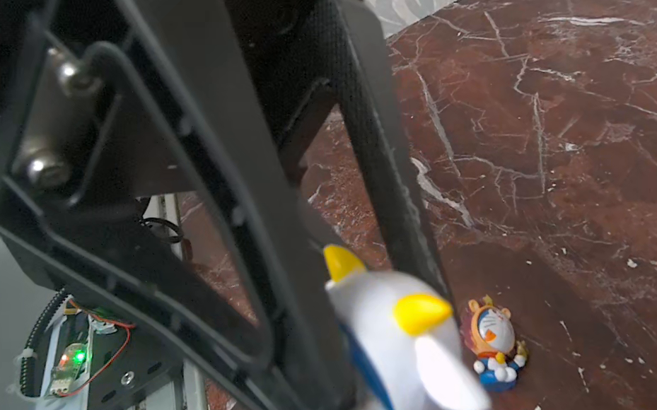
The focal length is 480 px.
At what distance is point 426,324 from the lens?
8.3 cm

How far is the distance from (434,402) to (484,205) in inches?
13.10

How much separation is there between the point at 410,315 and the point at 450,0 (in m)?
0.794

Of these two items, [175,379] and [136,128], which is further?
[175,379]

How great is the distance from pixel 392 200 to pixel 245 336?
0.125 ft

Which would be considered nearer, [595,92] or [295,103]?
[295,103]

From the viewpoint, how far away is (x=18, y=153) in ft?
0.310

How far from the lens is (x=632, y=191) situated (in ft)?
1.133

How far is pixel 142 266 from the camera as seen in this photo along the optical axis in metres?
0.096

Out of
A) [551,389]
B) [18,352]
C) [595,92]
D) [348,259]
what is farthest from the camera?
[18,352]

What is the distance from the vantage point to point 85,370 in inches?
16.80

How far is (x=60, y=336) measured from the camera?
0.472 meters

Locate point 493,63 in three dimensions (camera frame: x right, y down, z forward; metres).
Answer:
(0.197, -0.157, 0.538)

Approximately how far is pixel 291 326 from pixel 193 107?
3.4 centimetres

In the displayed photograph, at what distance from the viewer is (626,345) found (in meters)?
0.278

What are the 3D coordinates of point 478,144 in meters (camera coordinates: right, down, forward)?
(0.146, -0.055, 0.449)

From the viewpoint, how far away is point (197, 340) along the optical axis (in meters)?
0.090
